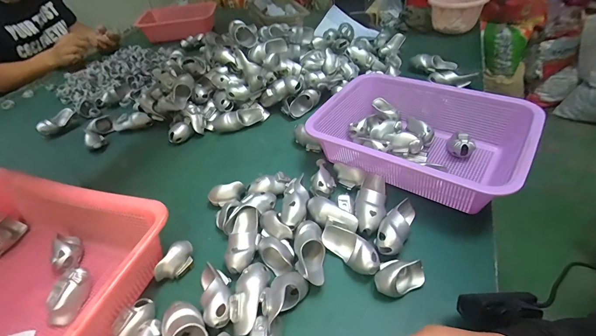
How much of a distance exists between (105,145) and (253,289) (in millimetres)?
496

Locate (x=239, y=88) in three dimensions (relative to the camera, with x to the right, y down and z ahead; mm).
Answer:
(-115, -156, 611)

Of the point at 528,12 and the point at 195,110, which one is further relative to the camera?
the point at 528,12

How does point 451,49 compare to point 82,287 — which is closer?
point 82,287

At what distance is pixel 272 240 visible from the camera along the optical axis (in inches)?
15.83

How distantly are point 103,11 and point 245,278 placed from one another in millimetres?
2209

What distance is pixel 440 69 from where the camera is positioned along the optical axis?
706mm

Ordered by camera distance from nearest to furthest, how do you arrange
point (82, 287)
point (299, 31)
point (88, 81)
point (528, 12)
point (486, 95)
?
point (82, 287)
point (486, 95)
point (299, 31)
point (88, 81)
point (528, 12)

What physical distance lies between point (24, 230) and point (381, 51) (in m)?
0.82

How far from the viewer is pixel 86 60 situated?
1.00m

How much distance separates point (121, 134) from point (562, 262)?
1.61m

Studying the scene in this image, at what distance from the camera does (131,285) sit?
0.37 meters

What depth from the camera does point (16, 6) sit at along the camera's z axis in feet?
3.16

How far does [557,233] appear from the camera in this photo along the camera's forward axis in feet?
4.05

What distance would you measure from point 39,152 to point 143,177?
0.908 ft

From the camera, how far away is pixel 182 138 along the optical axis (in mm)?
617

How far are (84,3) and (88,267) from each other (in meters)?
2.05

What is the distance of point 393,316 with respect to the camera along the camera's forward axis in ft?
1.11

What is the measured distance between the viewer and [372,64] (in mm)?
707

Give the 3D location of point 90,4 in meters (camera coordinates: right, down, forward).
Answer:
(-1.243, -0.979, 1.853)

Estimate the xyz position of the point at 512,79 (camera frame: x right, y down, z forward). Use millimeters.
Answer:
(1274, -526, 1842)

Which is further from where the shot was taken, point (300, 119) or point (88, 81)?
point (88, 81)

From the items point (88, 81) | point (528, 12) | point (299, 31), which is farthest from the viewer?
point (528, 12)
